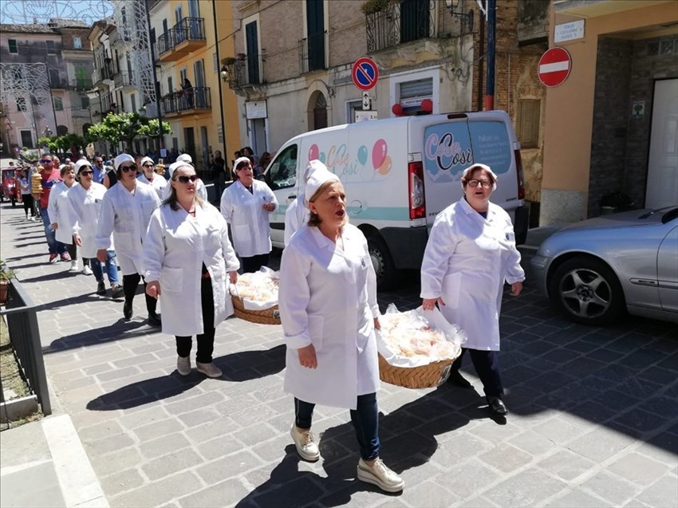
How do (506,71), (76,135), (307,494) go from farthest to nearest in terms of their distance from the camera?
1. (76,135)
2. (506,71)
3. (307,494)

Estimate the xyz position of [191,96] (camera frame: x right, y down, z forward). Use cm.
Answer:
(-803, -862, 3141)

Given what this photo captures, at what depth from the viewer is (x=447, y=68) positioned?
14.2m

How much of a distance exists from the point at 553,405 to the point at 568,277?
210 cm

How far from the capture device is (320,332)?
321cm

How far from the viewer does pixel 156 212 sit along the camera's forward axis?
4.80 m

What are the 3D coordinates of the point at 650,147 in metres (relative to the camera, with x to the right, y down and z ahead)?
(6.06, -2.06, 11.20)

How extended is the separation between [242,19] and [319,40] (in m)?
7.14

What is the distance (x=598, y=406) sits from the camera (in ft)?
14.2

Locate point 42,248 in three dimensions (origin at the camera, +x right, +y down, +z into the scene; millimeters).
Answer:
(-7033, -133, 13656)

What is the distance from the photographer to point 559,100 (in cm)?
1130

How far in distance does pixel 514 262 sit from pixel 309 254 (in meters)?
1.91

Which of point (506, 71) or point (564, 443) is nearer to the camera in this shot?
point (564, 443)

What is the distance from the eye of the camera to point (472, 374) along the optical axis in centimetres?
506

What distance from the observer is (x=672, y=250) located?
17.0 feet

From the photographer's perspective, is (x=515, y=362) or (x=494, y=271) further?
(x=515, y=362)

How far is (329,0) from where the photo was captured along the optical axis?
18672 millimetres

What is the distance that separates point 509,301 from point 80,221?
646 centimetres

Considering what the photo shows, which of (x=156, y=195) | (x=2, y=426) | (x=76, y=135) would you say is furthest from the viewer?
(x=76, y=135)

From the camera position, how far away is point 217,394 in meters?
4.82

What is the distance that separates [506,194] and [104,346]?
5.30 meters

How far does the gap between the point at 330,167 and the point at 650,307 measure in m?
4.49

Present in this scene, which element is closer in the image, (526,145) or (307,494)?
(307,494)
